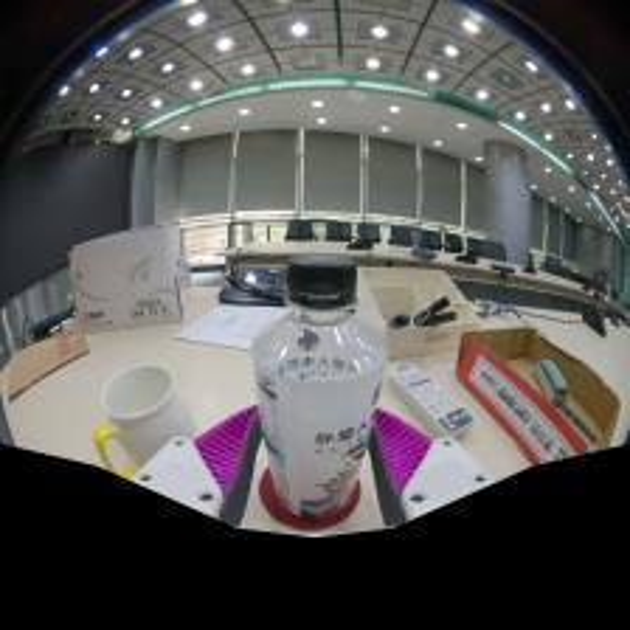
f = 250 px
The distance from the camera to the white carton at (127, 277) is 41.8 cm.
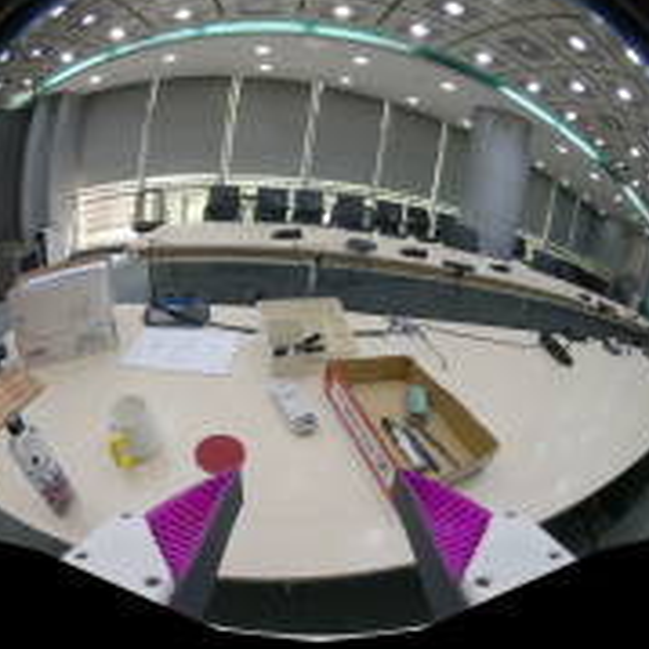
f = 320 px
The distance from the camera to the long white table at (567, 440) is 60.3 cm.
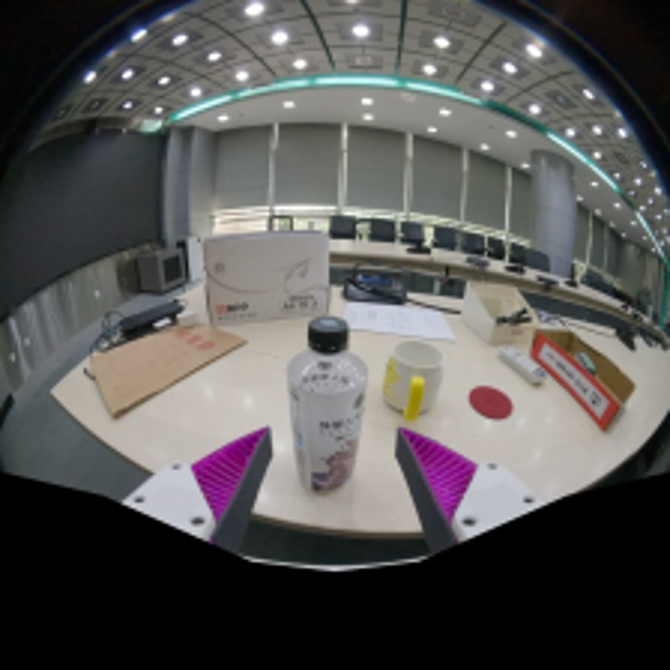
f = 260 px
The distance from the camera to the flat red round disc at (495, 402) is 38.6 cm.
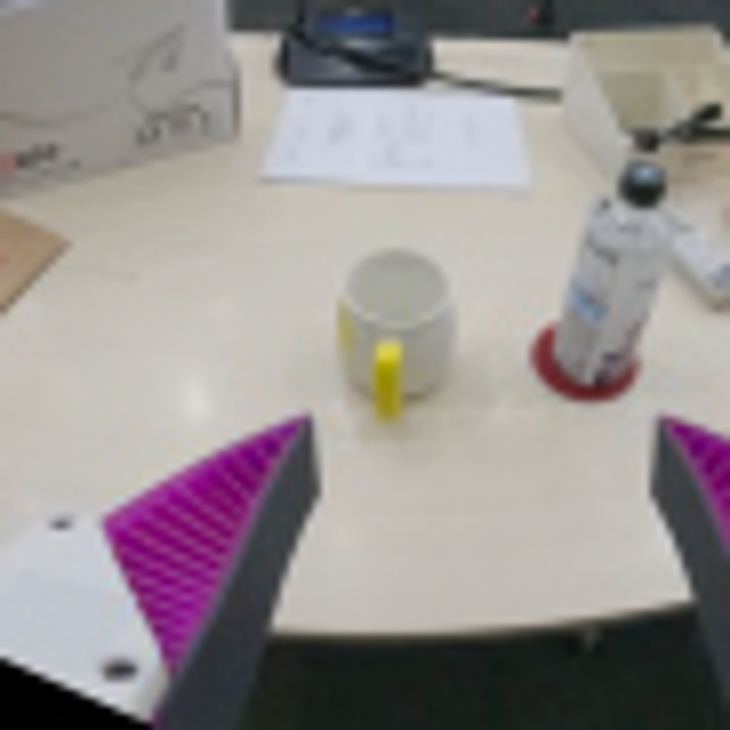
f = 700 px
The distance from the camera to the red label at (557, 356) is 56.6 cm.
